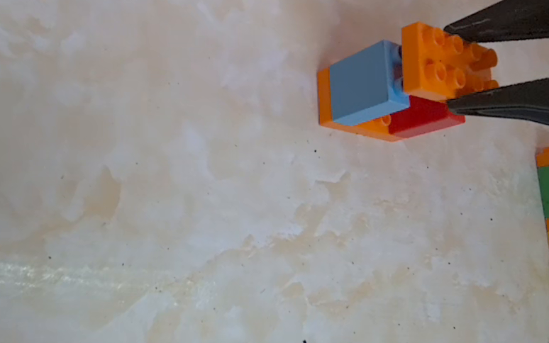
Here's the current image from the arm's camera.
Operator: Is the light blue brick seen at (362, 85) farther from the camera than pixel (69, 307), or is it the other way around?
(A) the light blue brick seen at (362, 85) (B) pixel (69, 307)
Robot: (A) the light blue brick seen at (362, 85)
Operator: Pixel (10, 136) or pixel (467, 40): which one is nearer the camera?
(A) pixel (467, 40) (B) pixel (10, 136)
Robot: (B) pixel (10, 136)
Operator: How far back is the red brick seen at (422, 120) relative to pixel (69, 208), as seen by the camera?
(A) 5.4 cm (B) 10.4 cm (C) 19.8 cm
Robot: (B) 10.4 cm
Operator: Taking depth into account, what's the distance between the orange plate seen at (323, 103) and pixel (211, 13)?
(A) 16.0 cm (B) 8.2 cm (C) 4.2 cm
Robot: (B) 8.2 cm
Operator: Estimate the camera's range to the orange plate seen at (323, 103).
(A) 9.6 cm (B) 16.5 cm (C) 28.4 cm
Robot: (C) 28.4 cm
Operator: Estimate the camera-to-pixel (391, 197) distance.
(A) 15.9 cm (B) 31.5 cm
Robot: (B) 31.5 cm
